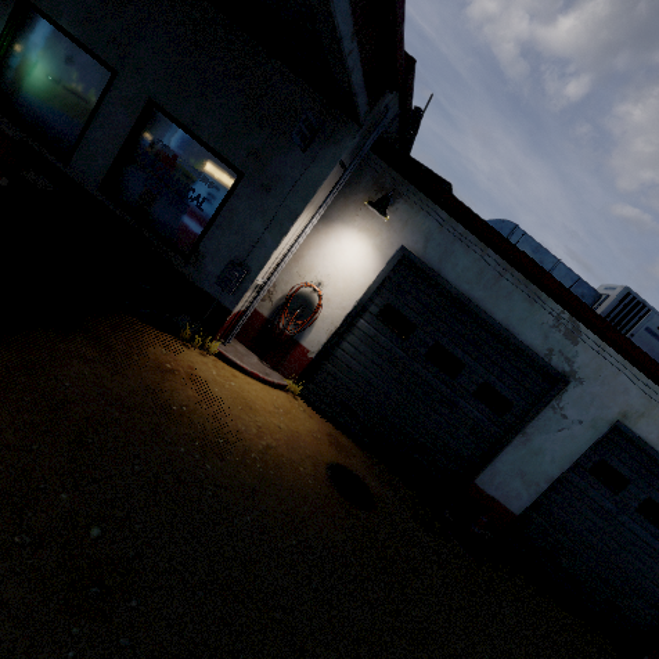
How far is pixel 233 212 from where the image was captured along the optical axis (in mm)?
6778

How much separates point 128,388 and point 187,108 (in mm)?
4185

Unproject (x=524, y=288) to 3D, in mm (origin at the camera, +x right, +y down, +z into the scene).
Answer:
(3129, -644, 7122)

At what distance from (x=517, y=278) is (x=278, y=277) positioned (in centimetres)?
392

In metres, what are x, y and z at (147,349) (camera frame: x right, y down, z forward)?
(-2.43, 0.28, 5.99)

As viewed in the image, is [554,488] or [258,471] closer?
[258,471]

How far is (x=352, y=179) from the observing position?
24.1 feet

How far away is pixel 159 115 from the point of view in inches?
269

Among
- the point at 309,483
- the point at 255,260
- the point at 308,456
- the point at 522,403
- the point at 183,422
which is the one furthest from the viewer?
the point at 522,403

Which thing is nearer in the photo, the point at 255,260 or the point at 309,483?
the point at 309,483

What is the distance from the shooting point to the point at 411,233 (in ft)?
23.9

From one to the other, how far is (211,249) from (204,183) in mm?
962

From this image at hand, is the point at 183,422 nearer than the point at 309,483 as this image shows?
Yes

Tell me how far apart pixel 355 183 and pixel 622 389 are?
18.1 feet

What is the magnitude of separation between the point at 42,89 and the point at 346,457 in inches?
287

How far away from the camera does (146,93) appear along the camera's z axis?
6766 mm

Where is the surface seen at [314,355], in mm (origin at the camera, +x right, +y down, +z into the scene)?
(-259, 465, 7782)

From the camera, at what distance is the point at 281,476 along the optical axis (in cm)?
547

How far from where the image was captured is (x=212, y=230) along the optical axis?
6861 mm

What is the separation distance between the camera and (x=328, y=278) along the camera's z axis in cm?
758

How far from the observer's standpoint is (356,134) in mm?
6382

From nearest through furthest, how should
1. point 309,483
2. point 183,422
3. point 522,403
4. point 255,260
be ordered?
point 183,422
point 309,483
point 255,260
point 522,403

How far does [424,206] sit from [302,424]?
13.2 ft
